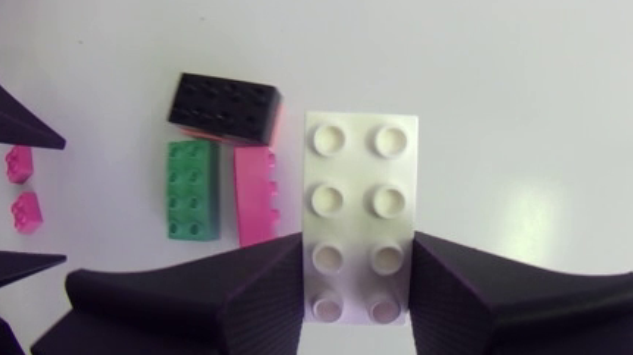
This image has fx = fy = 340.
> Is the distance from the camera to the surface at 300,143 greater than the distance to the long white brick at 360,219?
yes
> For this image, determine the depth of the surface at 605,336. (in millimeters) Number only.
35
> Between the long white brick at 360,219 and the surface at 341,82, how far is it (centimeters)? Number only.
14.0
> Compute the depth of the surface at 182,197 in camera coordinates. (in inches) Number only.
7.9
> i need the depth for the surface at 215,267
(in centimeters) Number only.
6.9
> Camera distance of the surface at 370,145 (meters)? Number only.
0.094
